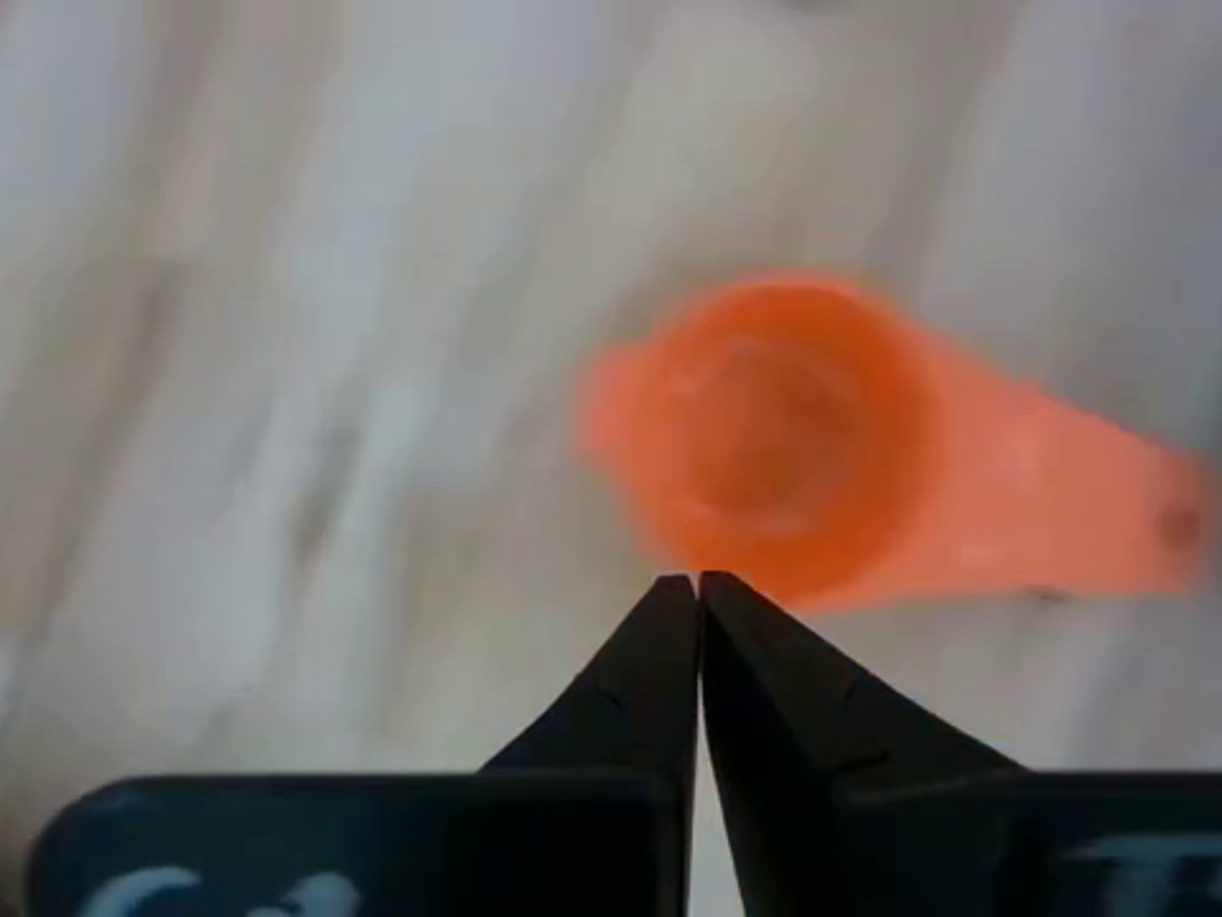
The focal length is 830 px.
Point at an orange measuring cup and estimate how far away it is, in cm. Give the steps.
Location: (841, 467)
Edges: (599, 363), (1193, 583)
Apparent size = sqrt((1193 - 599)^2 + (583 - 363)^2) = 633 px
Physical size ≈ 13.6 cm
Depth = focal length * physical size / apparent size = 830 * 13.6 / 633 = 17.8 cm
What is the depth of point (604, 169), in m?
0.172
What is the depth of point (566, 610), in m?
0.176
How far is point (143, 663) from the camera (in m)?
0.177
